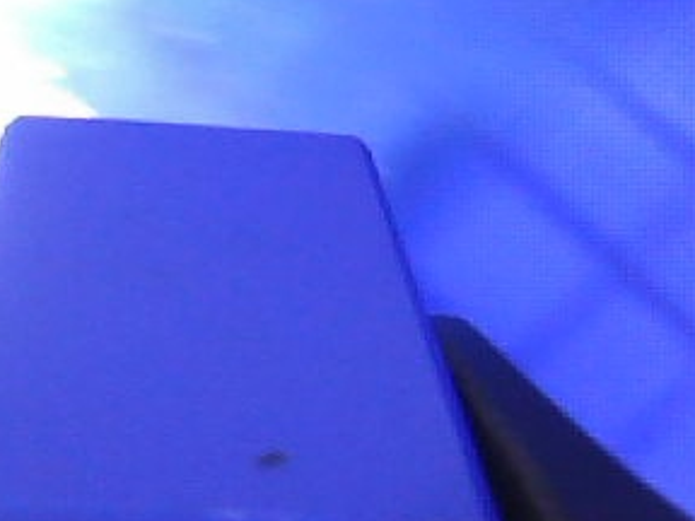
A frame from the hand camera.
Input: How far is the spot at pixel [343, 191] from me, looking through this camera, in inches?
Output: Approximately 5.4 inches.
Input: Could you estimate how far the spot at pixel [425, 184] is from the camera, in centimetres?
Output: Approximately 25.9 centimetres.
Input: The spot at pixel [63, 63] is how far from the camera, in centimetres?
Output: Approximately 26.3 centimetres.
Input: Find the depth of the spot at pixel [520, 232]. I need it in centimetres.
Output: Approximately 26.2 centimetres.
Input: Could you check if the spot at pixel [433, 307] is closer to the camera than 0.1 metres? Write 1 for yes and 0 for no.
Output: 0
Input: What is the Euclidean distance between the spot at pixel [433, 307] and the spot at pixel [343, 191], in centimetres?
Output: Approximately 12.3 centimetres.
